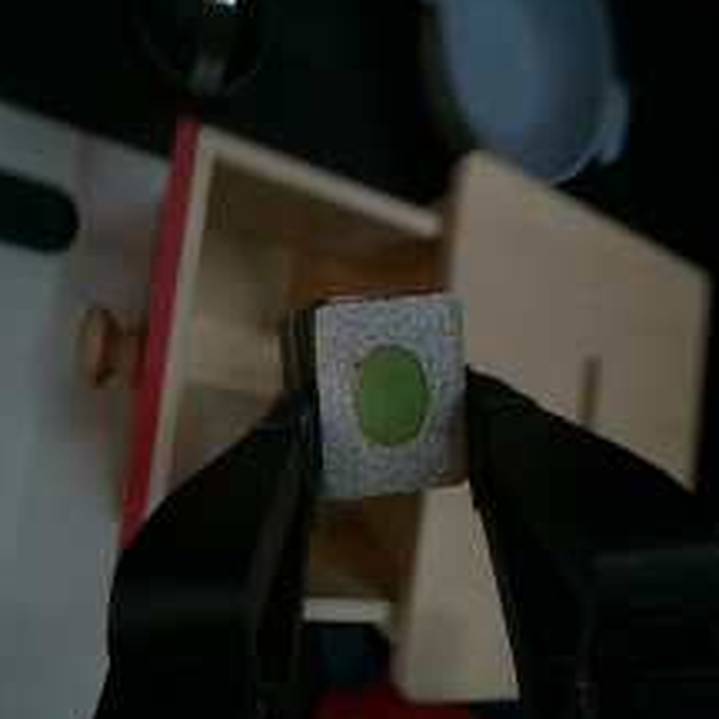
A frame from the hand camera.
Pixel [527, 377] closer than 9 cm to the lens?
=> no
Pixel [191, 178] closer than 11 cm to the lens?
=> no
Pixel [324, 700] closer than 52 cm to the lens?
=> yes
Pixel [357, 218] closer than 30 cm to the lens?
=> yes
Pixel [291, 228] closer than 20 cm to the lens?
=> no
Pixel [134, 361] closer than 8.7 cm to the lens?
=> no
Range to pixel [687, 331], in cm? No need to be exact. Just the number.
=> 26
